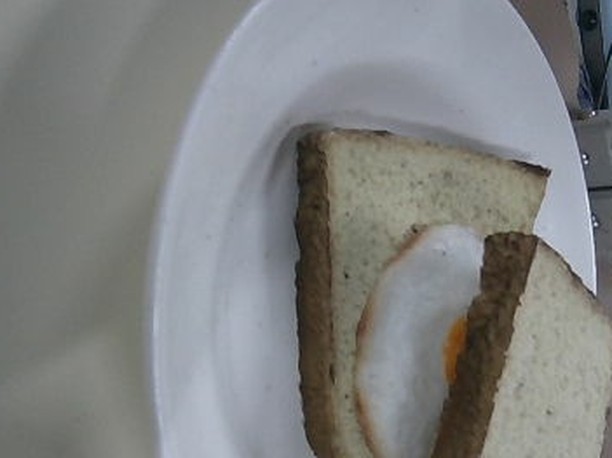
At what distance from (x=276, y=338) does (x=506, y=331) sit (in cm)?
6.5

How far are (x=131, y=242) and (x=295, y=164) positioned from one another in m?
0.056

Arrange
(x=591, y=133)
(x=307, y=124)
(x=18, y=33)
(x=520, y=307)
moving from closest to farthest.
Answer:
(x=18, y=33) → (x=520, y=307) → (x=307, y=124) → (x=591, y=133)

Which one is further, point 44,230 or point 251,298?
point 251,298

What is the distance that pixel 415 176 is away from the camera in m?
0.243

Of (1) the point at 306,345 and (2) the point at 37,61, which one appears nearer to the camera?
(2) the point at 37,61

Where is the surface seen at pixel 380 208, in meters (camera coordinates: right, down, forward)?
(0.022, -0.006, 0.234)

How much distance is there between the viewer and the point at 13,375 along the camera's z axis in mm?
178

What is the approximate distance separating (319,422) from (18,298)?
9.1 centimetres

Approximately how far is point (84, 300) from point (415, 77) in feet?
0.416

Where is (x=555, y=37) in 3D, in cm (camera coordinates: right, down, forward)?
(12.2, -9.4, 39.5)

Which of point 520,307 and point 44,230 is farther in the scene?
point 520,307

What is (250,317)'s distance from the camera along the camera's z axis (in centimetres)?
22.5

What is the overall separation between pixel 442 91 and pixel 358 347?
0.310ft

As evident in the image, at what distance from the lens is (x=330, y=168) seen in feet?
0.735

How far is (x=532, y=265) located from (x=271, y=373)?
0.079 meters

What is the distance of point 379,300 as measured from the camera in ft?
0.744

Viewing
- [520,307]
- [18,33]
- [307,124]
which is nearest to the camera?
[18,33]

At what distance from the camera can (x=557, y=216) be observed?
12.22 inches

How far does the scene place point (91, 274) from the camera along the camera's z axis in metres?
0.194

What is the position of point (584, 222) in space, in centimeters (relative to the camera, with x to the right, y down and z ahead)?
(11.3, -0.3, 32.2)

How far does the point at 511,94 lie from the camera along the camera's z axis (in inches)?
11.31

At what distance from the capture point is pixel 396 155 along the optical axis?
239mm
